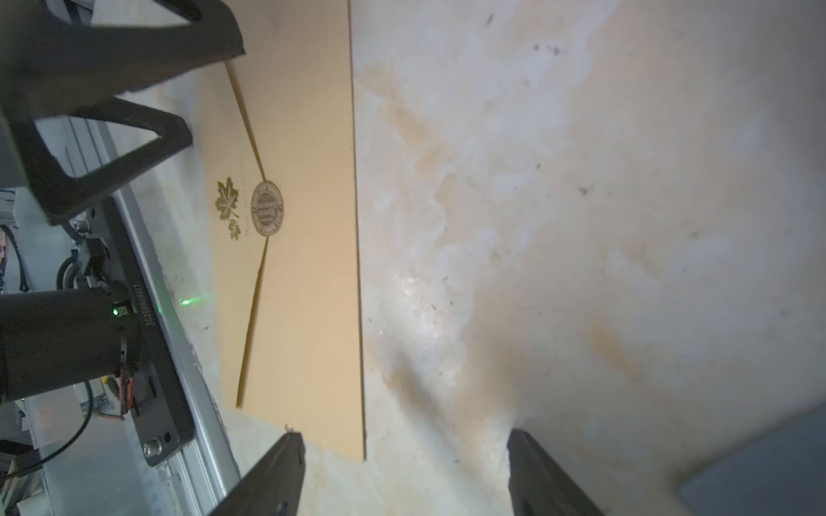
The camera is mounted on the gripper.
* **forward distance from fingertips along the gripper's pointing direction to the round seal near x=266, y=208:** 8.0 cm
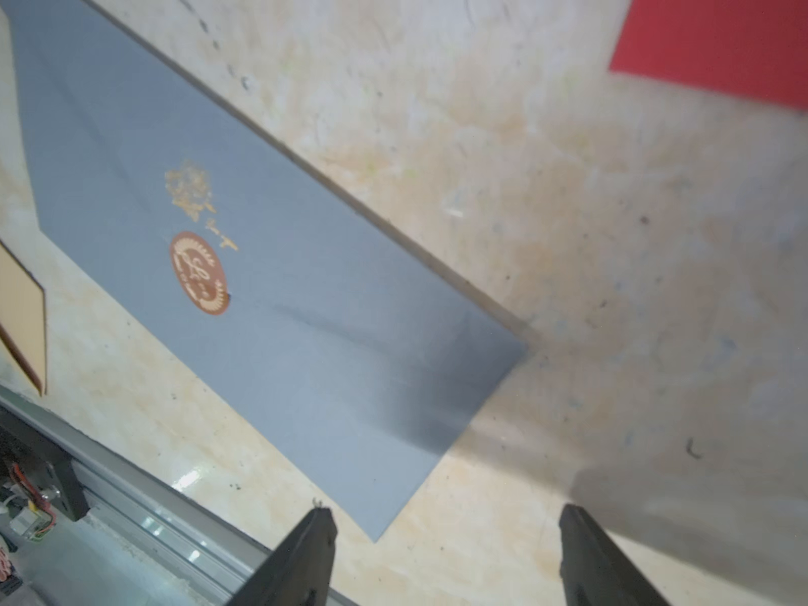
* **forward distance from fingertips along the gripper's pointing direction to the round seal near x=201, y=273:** 6.1 cm
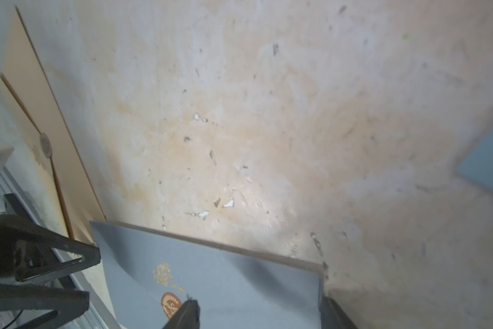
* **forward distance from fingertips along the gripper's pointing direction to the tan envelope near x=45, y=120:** 15.1 cm
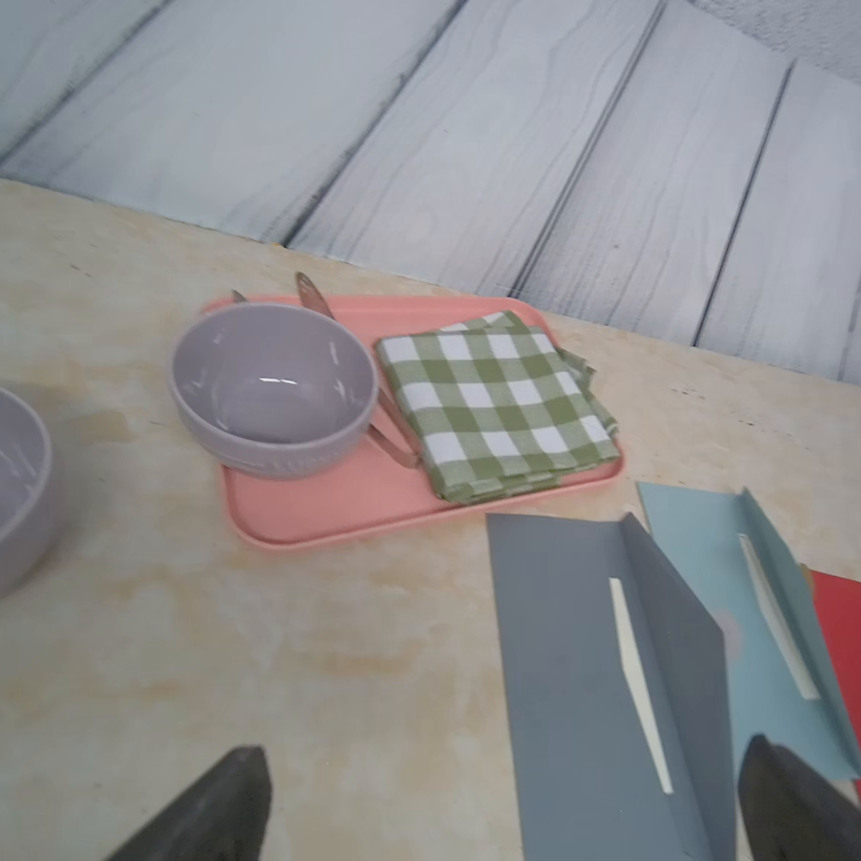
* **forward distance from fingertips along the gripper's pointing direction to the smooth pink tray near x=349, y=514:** 21.5 cm
